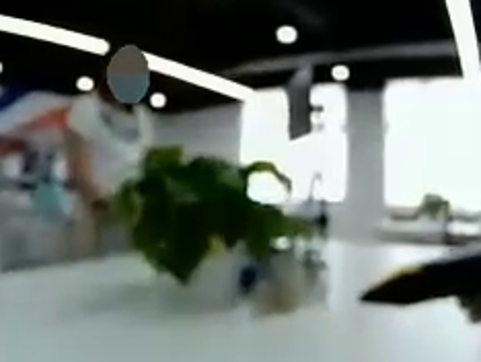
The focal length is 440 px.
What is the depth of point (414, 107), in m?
5.09
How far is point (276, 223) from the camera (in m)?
0.79
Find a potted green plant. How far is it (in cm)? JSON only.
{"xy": [186, 208], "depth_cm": 72.1}
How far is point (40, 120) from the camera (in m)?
5.36
